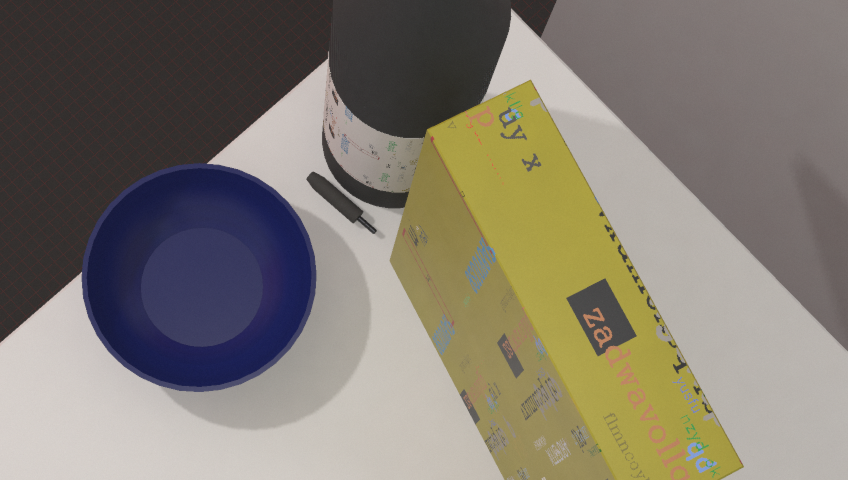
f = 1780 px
[request] Give me the range from the camera to the plug seen at (338, 200).
A) 468 cm B) 52 cm C) 108 cm D) 224 cm
[reply] C
[request] the depth at the bowl seen at (199, 277)?
A) 183 cm B) 62 cm C) 107 cm D) 316 cm
[reply] C
[request] How big is the depth gap between the point at (746, 224) and the point at (499, 385)?
A) 157 cm B) 74 cm
[reply] B
[request] What depth does the camera see the point at (515, 177) at?
A) 34 cm B) 80 cm C) 23 cm D) 53 cm
[reply] B
[request] How far does the point at (517, 472) lie from the point of view of this shot?
A) 710 cm B) 369 cm C) 100 cm D) 192 cm
[reply] C
[request] please estimate depth for the point at (205, 392)
A) 53 cm B) 105 cm
[reply] B
[request] Which is the far one, the point at (67, 288) or the point at (439, 93)?
A) the point at (439, 93) B) the point at (67, 288)
[reply] B
